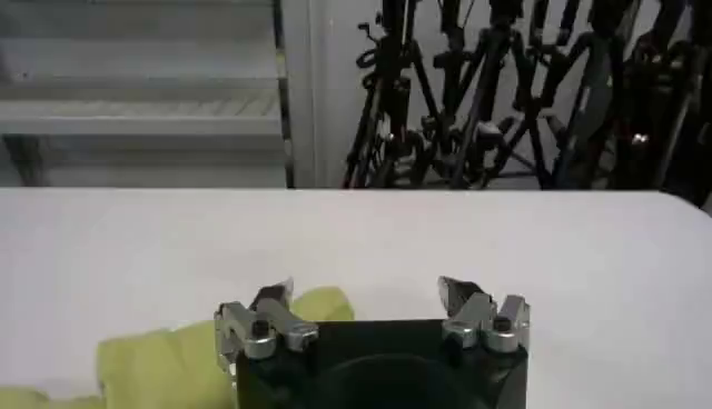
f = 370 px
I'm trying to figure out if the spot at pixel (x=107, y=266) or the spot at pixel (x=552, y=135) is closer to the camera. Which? The spot at pixel (x=107, y=266).
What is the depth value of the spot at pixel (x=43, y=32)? 105 cm.
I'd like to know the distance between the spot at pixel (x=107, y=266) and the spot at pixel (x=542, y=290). 34 cm.
